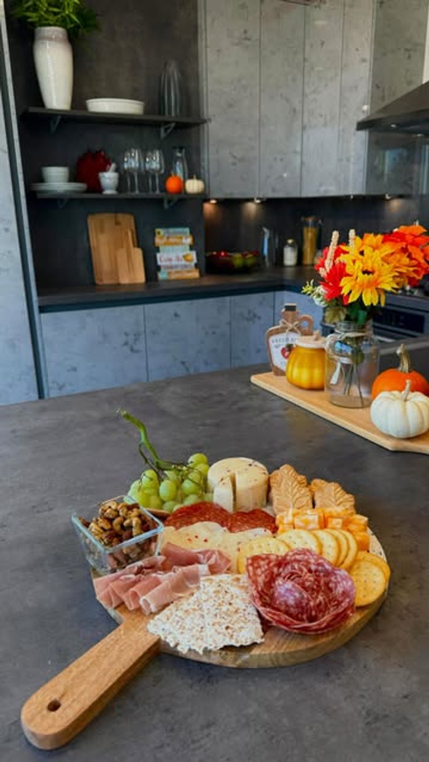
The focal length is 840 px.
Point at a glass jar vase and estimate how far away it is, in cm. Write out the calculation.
Location: (351, 364)
Endpoints: (348, 407), (354, 323)
Size in pixels = sqrt((354 - 348)^2 + (407 - 323)^2) = 84 px
Physical size ≈ 14.2 cm
Depth = focal length * physical size / size in pixels = 840 * 14.2 / 84 = 142.0 cm
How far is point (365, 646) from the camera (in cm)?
83.0
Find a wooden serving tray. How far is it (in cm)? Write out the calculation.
Location: (139, 647)
Endpoints: (23, 705), (380, 605)
Size in pixels = sqrt((380 - 23)^2 + (705 - 605)^2) = 371 px
Physical size ≈ 34.9 cm
Depth = focal length * physical size / size in pixels = 840 * 34.9 / 371 = 79.0 cm
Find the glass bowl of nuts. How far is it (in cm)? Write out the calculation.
Location: (117, 534)
Endpoints: (81, 544), (161, 524)
Size in pixels = sqrt((161 - 81)^2 + (544 - 524)^2) = 82 px
Physical size ≈ 9.0 cm
Depth = focal length * physical size / size in pixels = 840 * 9.0 / 82 = 92.2 cm
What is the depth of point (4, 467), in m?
1.212
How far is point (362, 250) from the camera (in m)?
1.269
